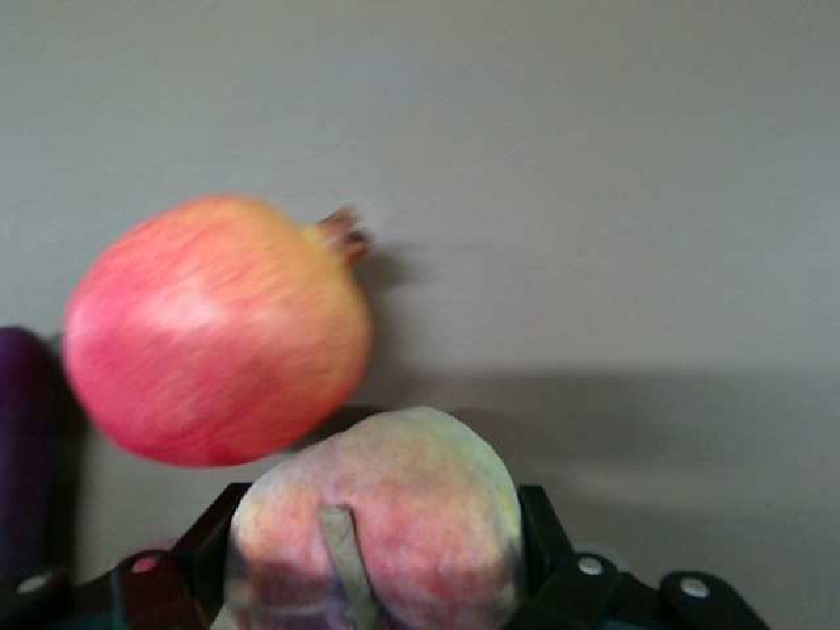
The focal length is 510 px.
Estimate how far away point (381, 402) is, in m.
0.184
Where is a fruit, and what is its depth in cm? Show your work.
Position in the image: (217, 327)
Endpoints: (63, 330), (370, 330)
Span in the image = 370 - 63 = 307 px
Real span: about 7.8 cm
Depth = focal length * real span / span in the image = 510 * 7.8 / 307 = 13.0 cm
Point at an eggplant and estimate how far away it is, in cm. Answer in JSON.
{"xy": [30, 368], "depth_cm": 17.9}
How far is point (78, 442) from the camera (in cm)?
19.5
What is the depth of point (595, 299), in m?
0.178
